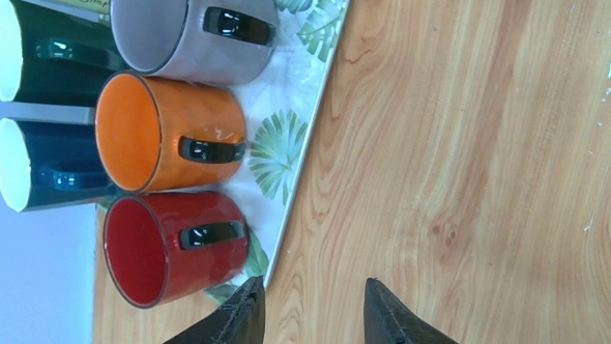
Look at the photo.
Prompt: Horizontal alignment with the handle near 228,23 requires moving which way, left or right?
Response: left

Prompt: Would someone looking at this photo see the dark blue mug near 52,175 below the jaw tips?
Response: no

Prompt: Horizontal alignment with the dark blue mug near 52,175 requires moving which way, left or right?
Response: left

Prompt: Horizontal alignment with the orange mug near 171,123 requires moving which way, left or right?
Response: left

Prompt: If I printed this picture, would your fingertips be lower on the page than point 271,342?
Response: no

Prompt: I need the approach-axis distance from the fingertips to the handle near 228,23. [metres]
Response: 0.182 meters

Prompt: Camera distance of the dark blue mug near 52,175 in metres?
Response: 0.373 meters

